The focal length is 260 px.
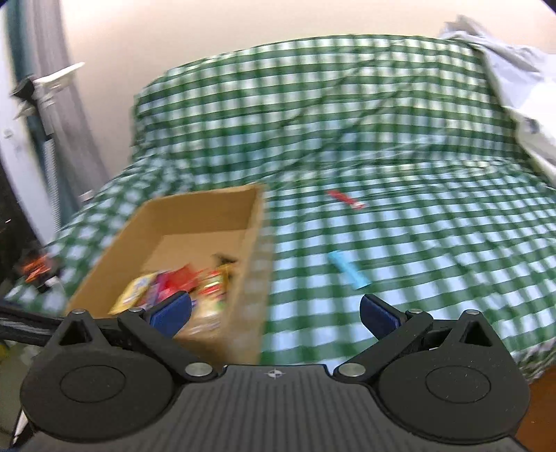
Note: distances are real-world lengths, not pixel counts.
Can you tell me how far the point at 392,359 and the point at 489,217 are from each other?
0.618m

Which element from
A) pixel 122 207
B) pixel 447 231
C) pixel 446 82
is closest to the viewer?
pixel 447 231

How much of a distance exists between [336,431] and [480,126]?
0.966 m

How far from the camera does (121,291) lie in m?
0.421

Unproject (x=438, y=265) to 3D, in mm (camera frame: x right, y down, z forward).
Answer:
(290, 58, 398)

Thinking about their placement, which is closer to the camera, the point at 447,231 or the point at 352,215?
the point at 447,231

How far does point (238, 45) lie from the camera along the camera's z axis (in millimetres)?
688

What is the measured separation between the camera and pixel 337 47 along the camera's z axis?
60.1cm

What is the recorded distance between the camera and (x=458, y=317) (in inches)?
11.99

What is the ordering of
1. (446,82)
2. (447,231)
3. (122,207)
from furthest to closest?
(446,82), (122,207), (447,231)

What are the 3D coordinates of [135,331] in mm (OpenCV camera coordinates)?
(-45, 32, 71)

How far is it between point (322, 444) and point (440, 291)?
0.413m

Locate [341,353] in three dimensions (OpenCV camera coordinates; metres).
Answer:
(0.088, 0.162, 0.315)

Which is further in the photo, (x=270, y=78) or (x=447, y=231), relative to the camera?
(x=270, y=78)

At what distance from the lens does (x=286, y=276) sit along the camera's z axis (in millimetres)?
465

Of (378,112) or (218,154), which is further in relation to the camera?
(218,154)

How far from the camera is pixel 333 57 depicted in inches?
24.09

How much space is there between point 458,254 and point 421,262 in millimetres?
84

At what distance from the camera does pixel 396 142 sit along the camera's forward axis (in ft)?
2.213

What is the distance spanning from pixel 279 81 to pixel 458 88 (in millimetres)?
584

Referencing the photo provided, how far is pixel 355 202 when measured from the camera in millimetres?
605

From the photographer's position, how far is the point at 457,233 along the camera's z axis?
44.6 centimetres

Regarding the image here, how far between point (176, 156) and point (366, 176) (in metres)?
0.575
